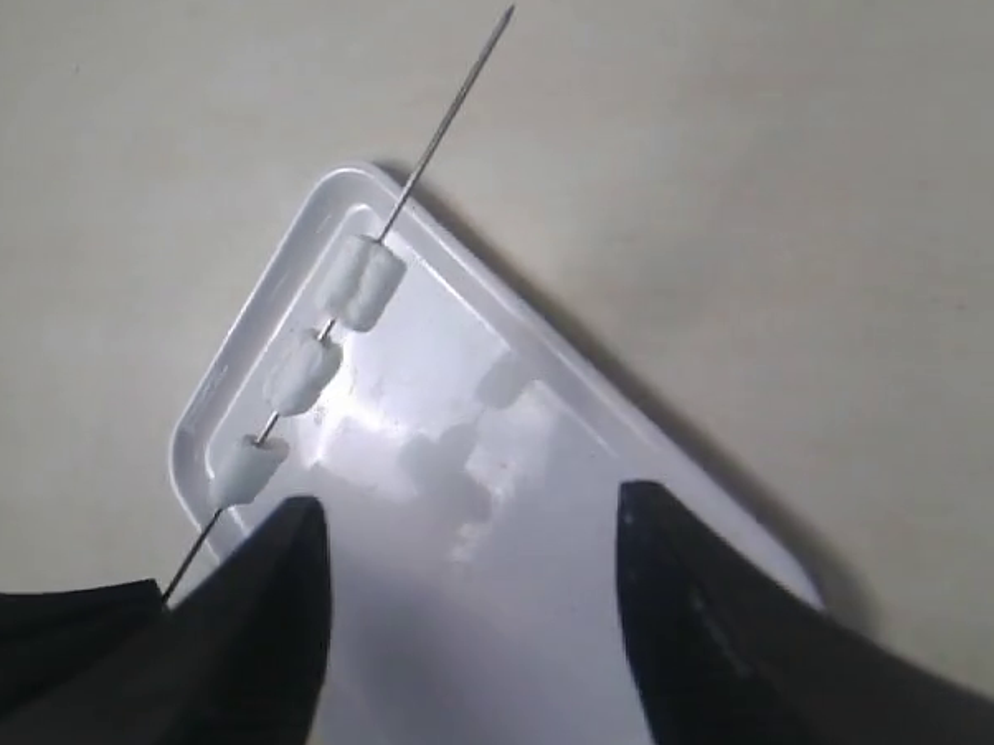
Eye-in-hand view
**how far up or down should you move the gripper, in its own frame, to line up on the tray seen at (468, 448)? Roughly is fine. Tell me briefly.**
Move the gripper 7 centimetres down.

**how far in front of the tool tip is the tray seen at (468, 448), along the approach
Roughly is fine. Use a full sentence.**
Projected onto the approach axis, the distance from the fingertips to the tray seen at (468, 448) comes to 17 centimetres.

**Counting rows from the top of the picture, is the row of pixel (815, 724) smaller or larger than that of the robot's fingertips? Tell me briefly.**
The row number is larger for pixel (815, 724).

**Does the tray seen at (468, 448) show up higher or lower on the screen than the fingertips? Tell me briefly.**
The tray seen at (468, 448) is higher in the image.

